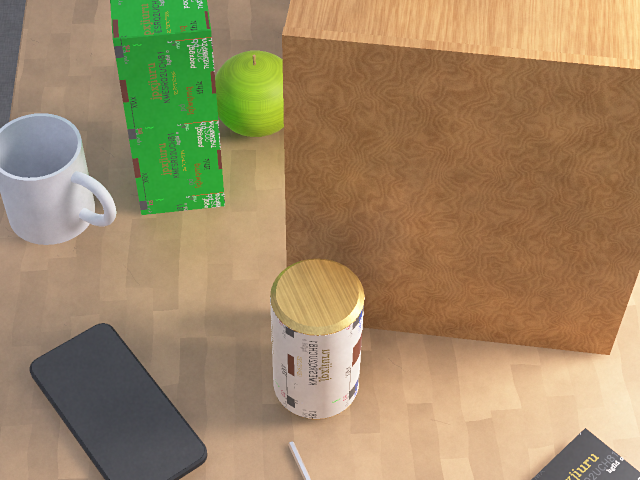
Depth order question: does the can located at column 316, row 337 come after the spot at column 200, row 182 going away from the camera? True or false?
False
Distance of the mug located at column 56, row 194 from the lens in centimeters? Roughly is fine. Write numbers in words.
Ninety-nine centimetres
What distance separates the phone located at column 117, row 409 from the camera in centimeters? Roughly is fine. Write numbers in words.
Ninety-three centimetres
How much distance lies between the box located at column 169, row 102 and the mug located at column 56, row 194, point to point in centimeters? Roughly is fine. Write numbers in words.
Twelve centimetres
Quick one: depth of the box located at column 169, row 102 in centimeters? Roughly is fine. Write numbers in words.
Ninety-six centimetres
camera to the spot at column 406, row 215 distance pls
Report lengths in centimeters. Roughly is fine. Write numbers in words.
Eighty-seven centimetres
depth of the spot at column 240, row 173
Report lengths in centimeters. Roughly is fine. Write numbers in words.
One hundred nine centimetres
